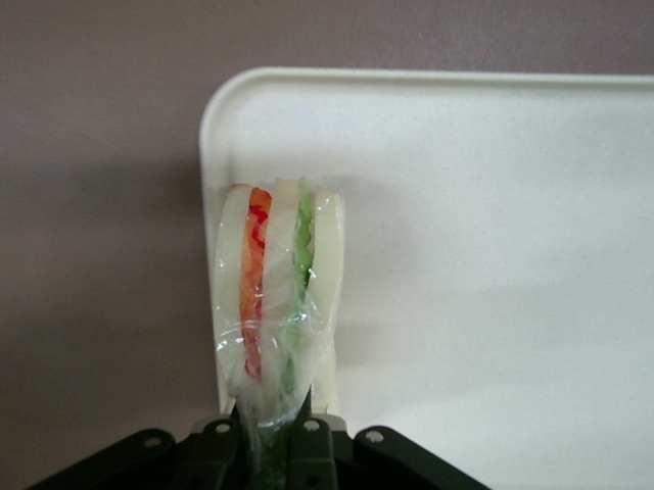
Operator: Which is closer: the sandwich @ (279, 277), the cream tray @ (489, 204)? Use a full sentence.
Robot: Of the sandwich @ (279, 277) and the cream tray @ (489, 204), the camera is closer to the sandwich.
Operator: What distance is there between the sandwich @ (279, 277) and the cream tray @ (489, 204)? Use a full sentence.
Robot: Taking depth into account, the sandwich @ (279, 277) and the cream tray @ (489, 204) are 5.2 in apart.
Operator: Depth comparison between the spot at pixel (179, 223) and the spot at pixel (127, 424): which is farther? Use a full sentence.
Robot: Looking at the spot at pixel (179, 223) and the spot at pixel (127, 424), the one further back is the spot at pixel (127, 424).
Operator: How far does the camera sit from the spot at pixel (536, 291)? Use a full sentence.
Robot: From where the picture was taken, the spot at pixel (536, 291) is about 8.8 in away.
